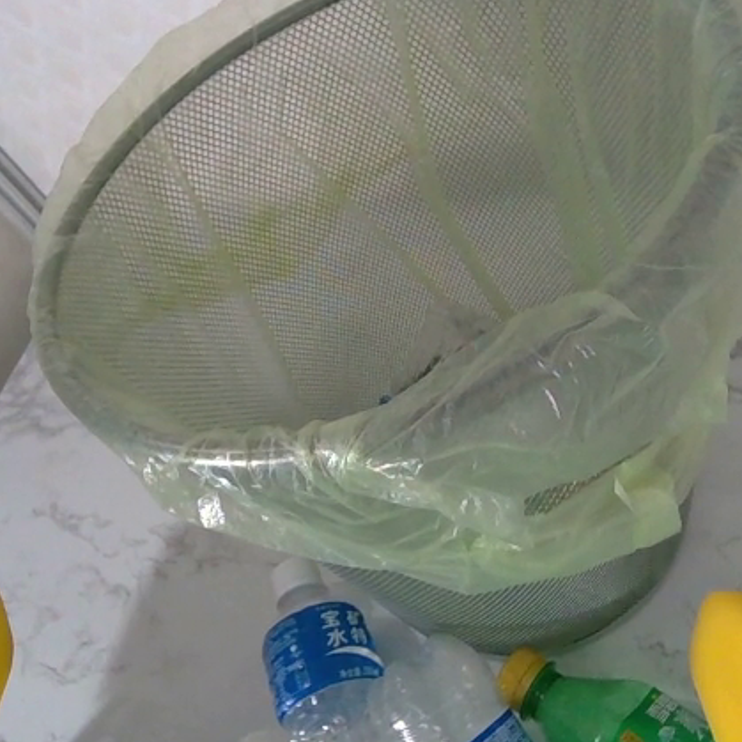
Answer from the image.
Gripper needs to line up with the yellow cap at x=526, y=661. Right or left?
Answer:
right
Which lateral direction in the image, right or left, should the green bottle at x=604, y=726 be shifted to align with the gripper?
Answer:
left
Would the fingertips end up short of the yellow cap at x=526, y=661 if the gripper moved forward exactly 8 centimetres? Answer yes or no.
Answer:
yes
